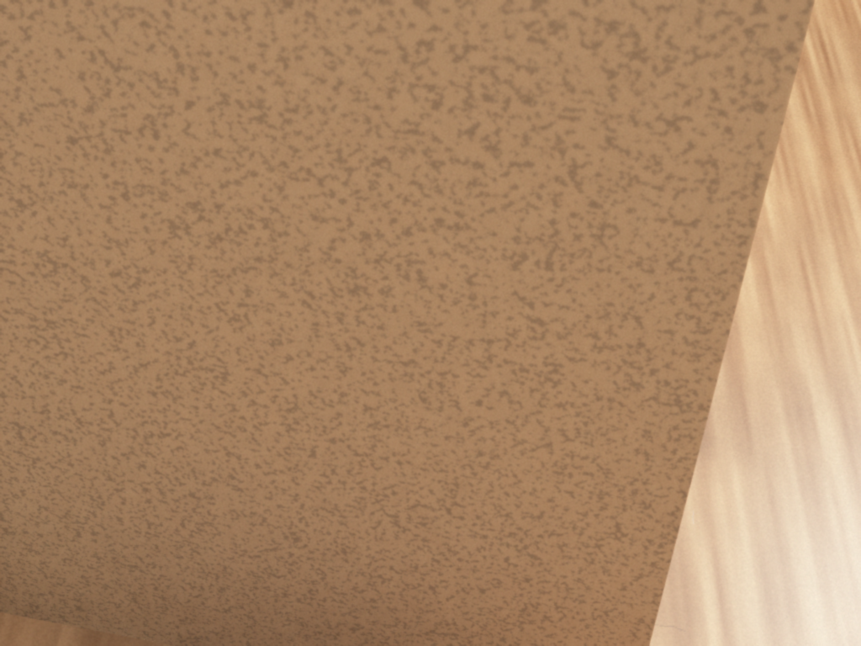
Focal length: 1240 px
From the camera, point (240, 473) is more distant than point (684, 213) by 77 mm.
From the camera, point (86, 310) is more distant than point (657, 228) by 43 mm.
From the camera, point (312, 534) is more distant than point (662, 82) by 106 mm.
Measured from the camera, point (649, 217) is 179 mm away.
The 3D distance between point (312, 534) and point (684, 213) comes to 125 mm.
